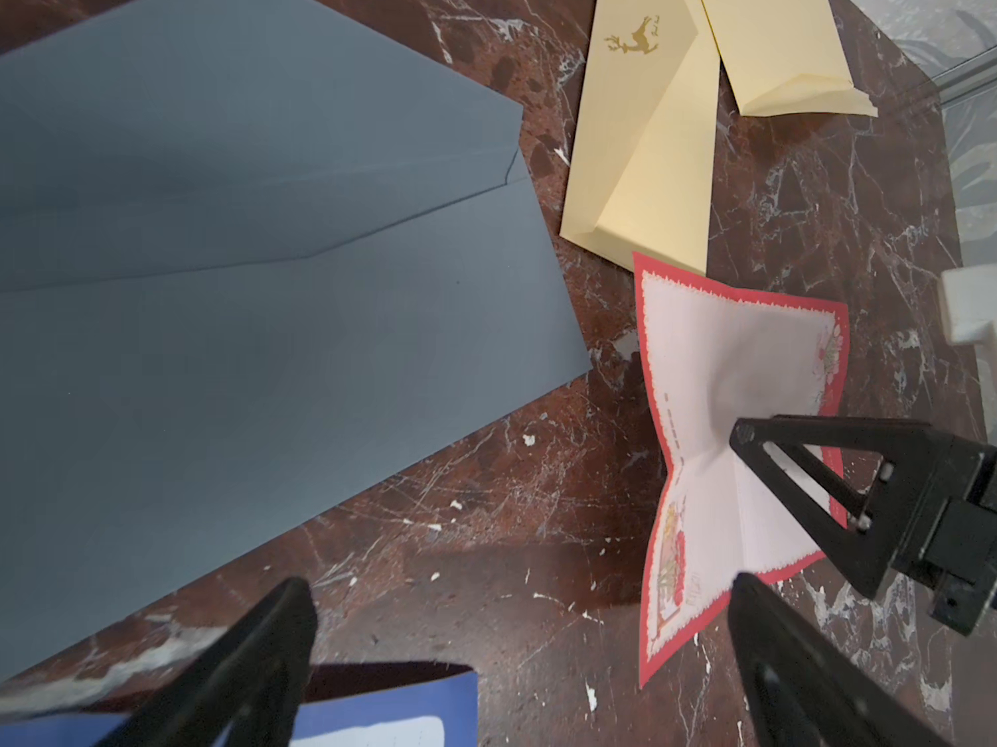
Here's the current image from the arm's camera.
The cream envelope @ [637, 201] lies ahead of the gripper tips, along the gripper axis, by 0.202 meters.
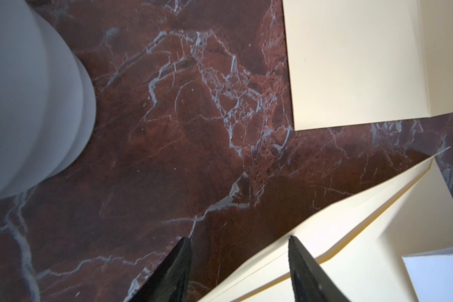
The cream envelope @ [387, 59] lies ahead of the gripper tips, along the gripper axis, by 0.081 meters.
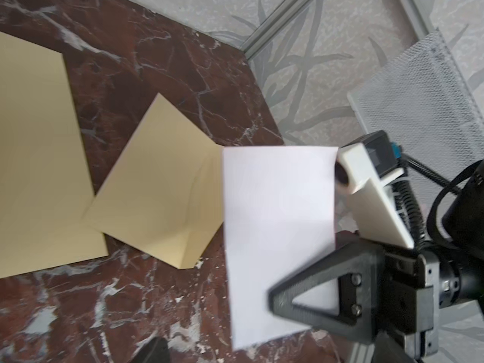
The cream envelope @ [0, 190] lies ahead of the gripper tips, along the gripper axis, by 0.125 meters.
